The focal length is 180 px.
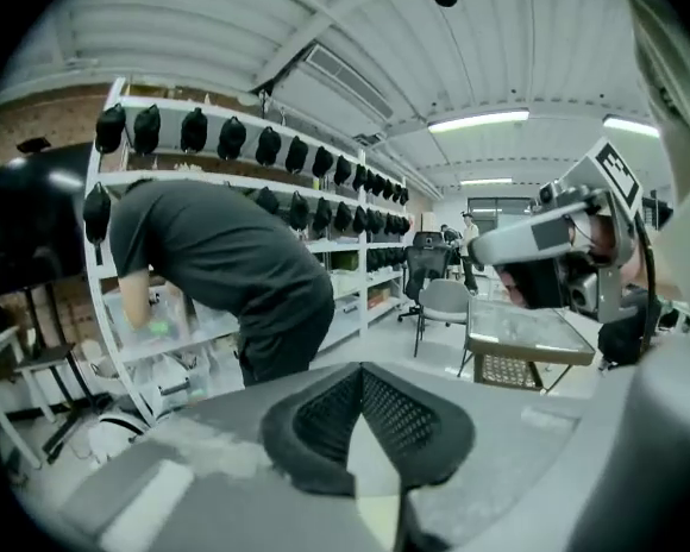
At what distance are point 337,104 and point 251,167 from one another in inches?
42.86

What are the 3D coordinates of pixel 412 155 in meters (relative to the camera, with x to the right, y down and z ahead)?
(1.291, -2.349, 2.938)

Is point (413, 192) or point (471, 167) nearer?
point (471, 167)

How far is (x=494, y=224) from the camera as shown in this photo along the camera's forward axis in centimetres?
386.9

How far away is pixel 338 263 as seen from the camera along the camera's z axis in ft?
6.971

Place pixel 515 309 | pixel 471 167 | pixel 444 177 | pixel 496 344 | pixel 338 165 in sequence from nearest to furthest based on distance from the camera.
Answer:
pixel 496 344, pixel 515 309, pixel 338 165, pixel 471 167, pixel 444 177

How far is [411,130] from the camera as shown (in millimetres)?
1961

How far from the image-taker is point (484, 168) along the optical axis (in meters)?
2.647

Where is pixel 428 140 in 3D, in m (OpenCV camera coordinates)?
(1.373, -2.239, 2.355)

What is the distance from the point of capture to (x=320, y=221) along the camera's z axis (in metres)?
1.292

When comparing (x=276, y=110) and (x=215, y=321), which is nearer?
(x=215, y=321)

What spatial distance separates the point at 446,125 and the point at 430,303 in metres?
2.015

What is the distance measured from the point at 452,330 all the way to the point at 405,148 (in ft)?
10.082

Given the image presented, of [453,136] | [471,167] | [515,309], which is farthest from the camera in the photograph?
[471,167]

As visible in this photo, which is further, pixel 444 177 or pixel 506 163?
pixel 444 177

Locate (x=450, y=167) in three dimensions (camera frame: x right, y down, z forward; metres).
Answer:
(2.220, -2.310, 3.088)

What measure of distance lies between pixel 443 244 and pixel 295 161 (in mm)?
1550

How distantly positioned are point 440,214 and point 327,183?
418.5 cm

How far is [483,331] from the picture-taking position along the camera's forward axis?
676 millimetres

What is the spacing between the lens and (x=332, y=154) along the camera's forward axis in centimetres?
131.0

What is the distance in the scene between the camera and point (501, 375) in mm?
704

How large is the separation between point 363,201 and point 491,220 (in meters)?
4.477

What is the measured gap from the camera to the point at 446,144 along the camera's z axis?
236.4 centimetres
